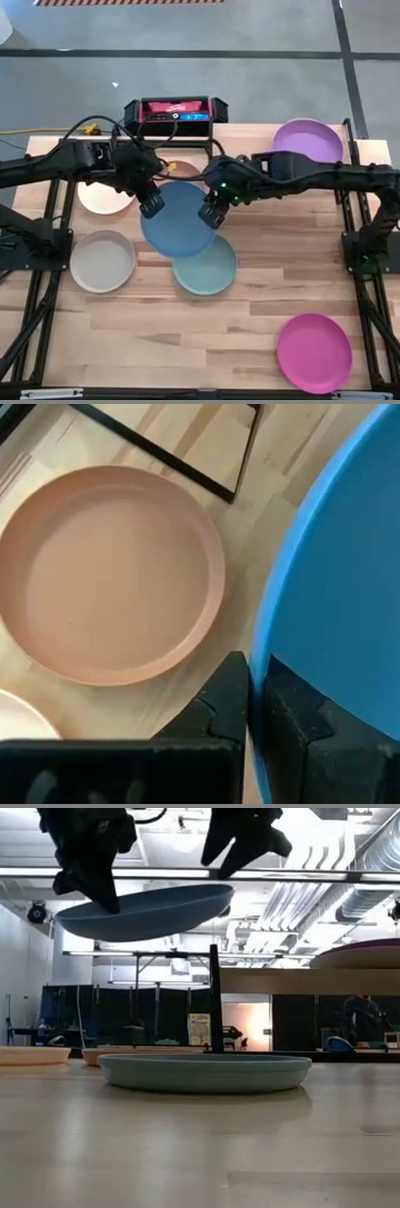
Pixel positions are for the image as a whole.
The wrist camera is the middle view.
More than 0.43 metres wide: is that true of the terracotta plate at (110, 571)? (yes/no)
no

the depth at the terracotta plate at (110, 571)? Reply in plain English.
The distance between the lens and the terracotta plate at (110, 571) is 12.3 inches.

